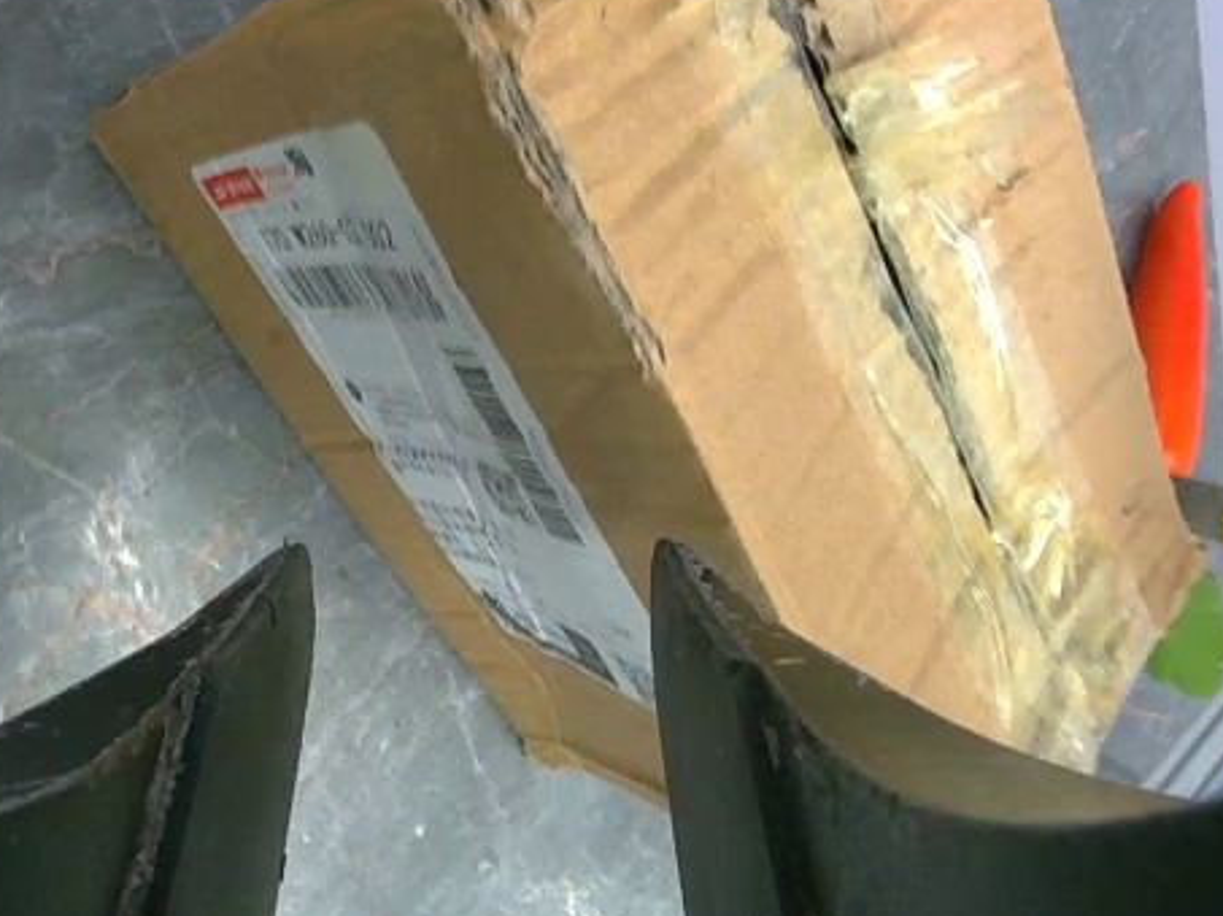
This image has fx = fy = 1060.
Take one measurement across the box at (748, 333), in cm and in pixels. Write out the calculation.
Physical size ≈ 17.5 cm
Edge pixels: (400, 573), (1074, 109)
Apparent size = √((1074 − 400)² + (573 − 109)²) = 818 px
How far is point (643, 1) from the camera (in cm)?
13.2
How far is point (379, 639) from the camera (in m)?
0.267
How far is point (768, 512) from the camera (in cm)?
14.9
